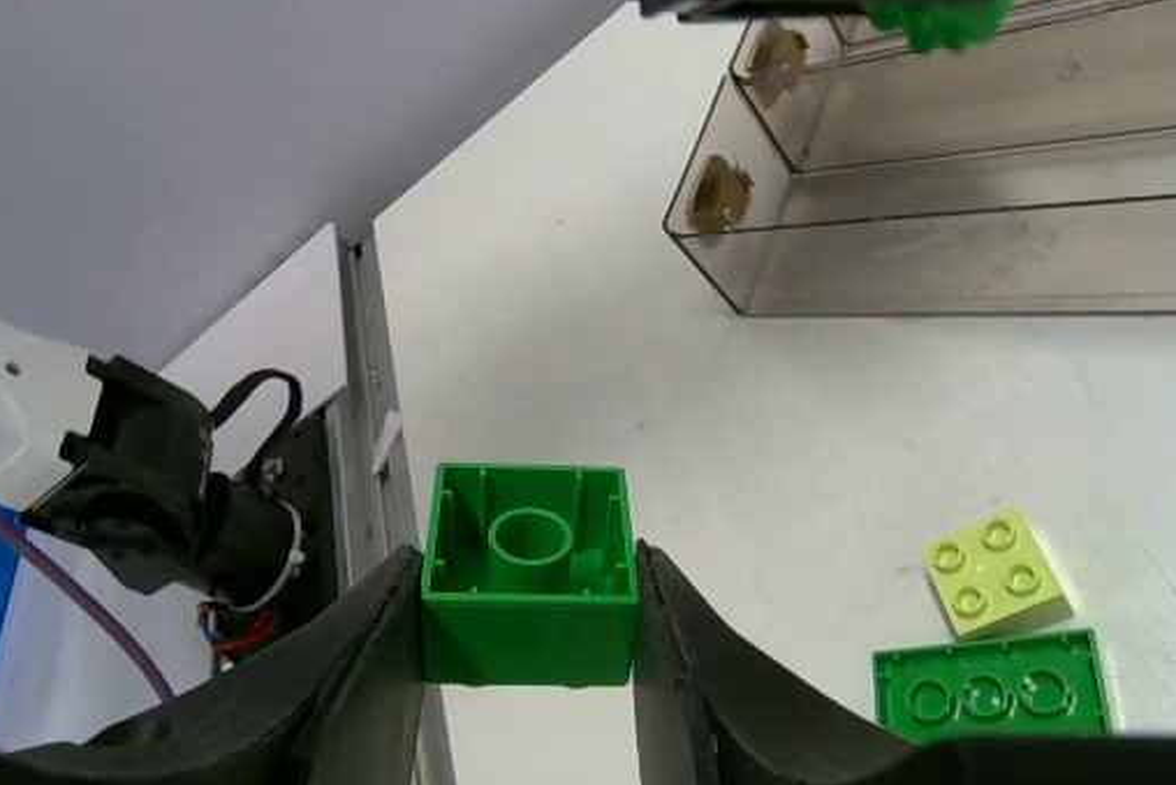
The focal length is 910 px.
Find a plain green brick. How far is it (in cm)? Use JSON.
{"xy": [531, 573], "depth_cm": 13.5}
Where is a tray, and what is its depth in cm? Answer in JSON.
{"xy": [1035, 225], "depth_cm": 33.6}
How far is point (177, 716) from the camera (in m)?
0.08
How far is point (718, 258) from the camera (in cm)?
38.3
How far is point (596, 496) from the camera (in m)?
0.15
